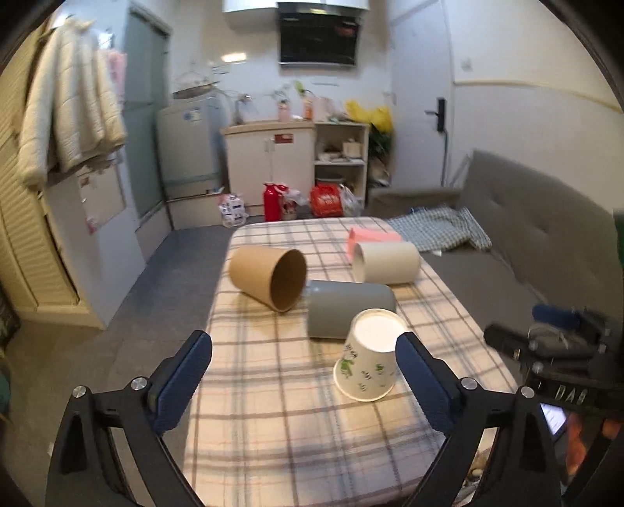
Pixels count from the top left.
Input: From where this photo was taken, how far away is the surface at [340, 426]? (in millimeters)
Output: 196 mm
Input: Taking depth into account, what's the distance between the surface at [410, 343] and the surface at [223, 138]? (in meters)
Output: 2.193 m
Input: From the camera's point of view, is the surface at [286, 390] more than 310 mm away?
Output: no
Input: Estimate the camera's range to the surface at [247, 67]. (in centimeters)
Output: 162.4 cm
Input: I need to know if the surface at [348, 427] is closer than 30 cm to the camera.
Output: yes
